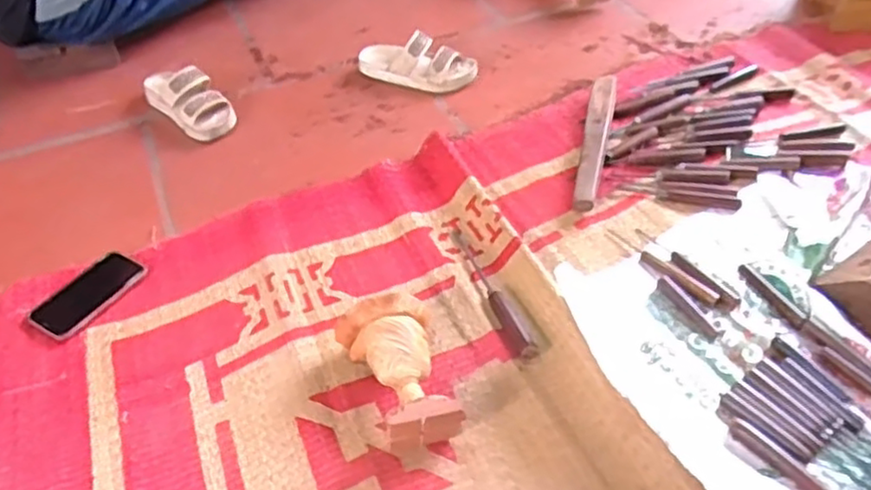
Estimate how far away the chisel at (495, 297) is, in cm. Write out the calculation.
Edge pixels: (456, 227), (530, 357)
Real span ~ 20.3 cm
Span in pixels = sqrt((530 - 456)**2 + (357 - 227)**2) = 150 px
Focal length ~ 680 px
Distance from the camera = focal length * real span / span in pixels = 680 * 20.3 / 150 = 92.0 cm
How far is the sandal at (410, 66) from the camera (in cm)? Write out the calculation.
Edge pixels: (363, 48), (478, 75)
Real span ~ 22.0 cm
Span in pixels = sqrt((478 - 363)**2 + (75 - 48)**2) = 118 px
Distance from the camera = focal length * real span / span in pixels = 680 * 22.0 / 118 = 126.8 cm
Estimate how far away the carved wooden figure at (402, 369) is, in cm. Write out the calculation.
Edge pixels: (372, 296), (426, 445)
Real span ~ 18.6 cm
Span in pixels = sqrt((426 - 372)**2 + (445 - 296)**2) = 158 px
Distance from the camera = focal length * real span / span in pixels = 680 * 18.6 / 158 = 80.1 cm
